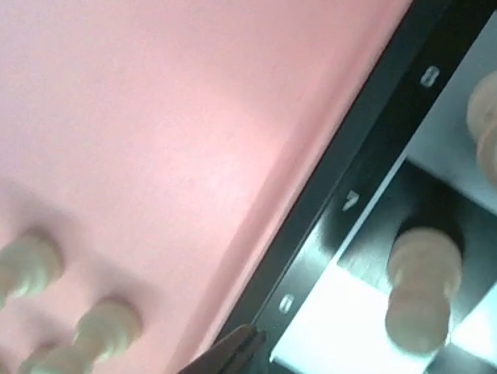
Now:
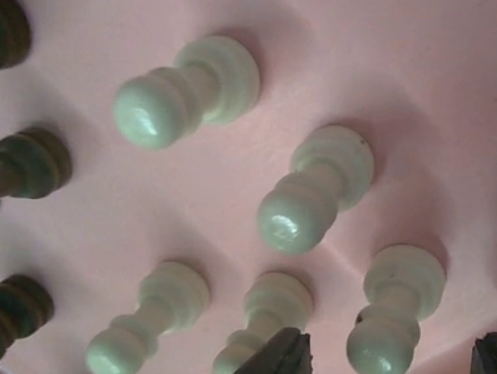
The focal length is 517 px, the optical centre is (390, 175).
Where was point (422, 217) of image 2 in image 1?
[104, 278]
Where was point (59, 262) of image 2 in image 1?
out of view
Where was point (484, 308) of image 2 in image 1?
[171, 330]
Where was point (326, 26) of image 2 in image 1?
out of view
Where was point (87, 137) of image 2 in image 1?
out of view
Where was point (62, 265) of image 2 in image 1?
out of view
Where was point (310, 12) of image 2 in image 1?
out of view
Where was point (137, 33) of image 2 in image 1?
out of view
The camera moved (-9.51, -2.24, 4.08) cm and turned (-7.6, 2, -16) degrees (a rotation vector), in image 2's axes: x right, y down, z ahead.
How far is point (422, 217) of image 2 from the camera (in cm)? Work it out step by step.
Match in image 1: (104, 278)
Lens distortion: small
Corrected for the turn = (104, 278) rotated by (7.6, -2, 16) degrees = (74, 125)
Disparity in x = 74 - 422 = -348 px
Pixels from centre = 74 - 390 = -316 px
Depth = (focal length * move right - pixels from centre * move ahead) / disparity = (517 * (-9.51) - (-316) * 4.08) / (-348) = (-4916.67 - (-1289.28)) / (-348) = -3627.39 / (-348) = 10.4 cm
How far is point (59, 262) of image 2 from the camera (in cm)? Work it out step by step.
Match in image 1: out of view, so can't triangulate
Depth ~ 13.3 cm
